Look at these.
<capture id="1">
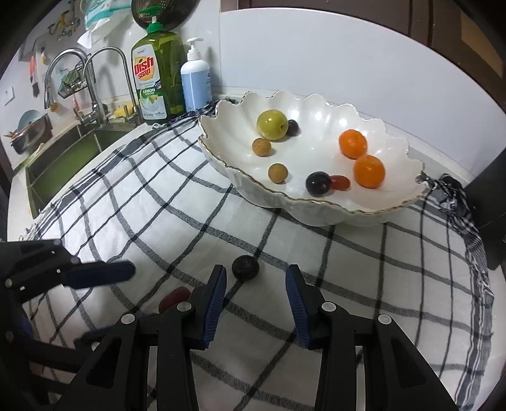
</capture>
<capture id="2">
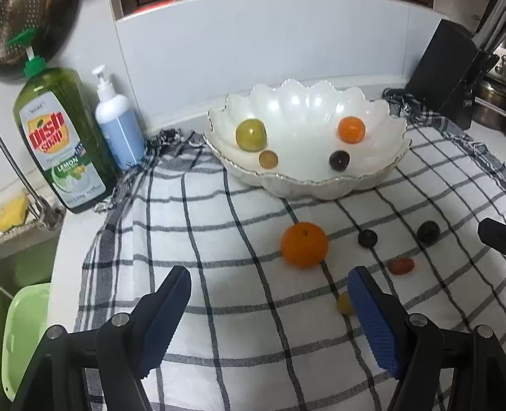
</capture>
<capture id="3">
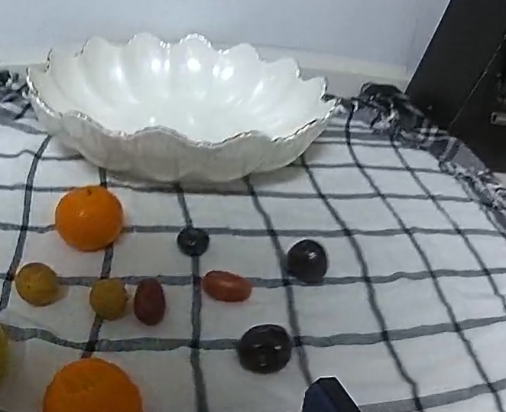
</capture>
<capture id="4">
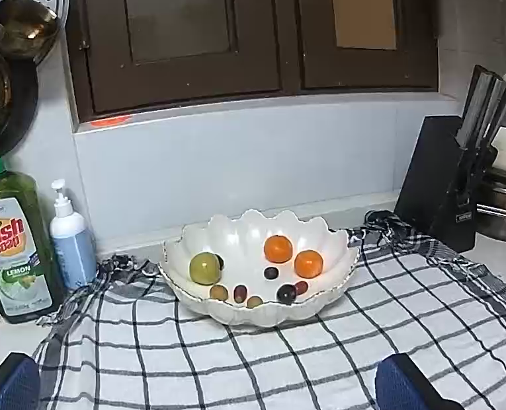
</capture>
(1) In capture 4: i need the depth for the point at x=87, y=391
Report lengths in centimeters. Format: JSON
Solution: {"result_cm": 40.1}
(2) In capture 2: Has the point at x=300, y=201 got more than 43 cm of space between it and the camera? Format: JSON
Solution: {"result": false}
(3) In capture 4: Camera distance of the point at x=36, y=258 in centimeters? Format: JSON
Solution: {"result_cm": 51.8}
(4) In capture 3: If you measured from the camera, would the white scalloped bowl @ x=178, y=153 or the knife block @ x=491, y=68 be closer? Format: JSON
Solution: {"result": "white scalloped bowl"}
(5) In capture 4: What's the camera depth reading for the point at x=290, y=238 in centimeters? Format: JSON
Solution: {"result_cm": 68.5}
